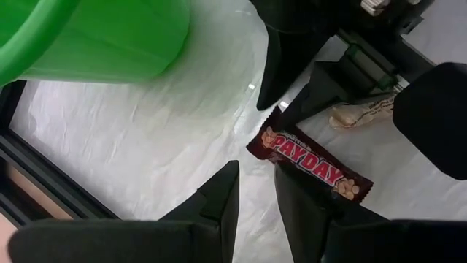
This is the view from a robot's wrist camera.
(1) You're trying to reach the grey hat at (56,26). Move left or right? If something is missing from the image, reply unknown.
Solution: unknown
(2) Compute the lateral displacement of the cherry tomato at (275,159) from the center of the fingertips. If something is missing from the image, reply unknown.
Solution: unknown
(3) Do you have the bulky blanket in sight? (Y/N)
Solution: N
